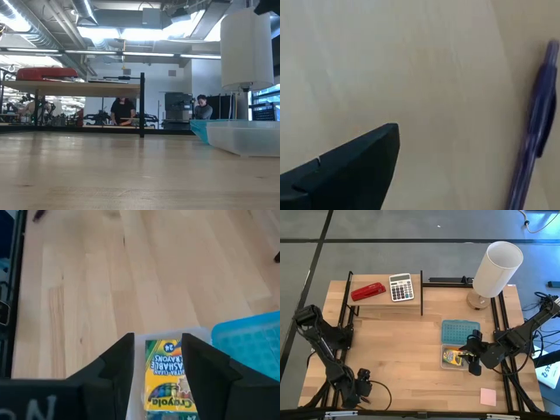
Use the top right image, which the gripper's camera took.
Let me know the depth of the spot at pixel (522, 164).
roughly 13.8 cm
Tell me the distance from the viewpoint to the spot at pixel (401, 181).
roughly 14.3 cm
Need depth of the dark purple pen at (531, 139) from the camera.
roughly 13.5 cm
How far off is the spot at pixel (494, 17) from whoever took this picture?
roughly 13.2 cm
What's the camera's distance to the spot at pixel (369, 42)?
roughly 13.4 cm
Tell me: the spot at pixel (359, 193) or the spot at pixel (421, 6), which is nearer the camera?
the spot at pixel (359, 193)
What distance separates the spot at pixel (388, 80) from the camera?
roughly 13.7 cm
